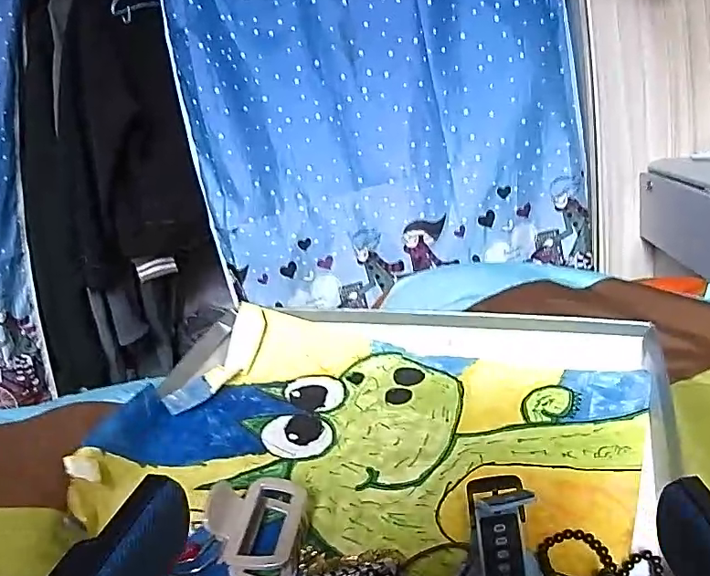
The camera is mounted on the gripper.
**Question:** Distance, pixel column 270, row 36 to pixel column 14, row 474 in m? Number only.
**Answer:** 0.780

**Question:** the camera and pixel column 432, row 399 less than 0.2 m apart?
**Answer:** no

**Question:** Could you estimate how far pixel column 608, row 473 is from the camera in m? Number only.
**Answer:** 0.300

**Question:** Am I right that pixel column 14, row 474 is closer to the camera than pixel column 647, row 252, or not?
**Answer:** yes

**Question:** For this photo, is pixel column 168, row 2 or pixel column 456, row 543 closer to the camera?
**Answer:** pixel column 456, row 543

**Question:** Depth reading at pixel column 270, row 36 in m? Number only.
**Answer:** 0.890

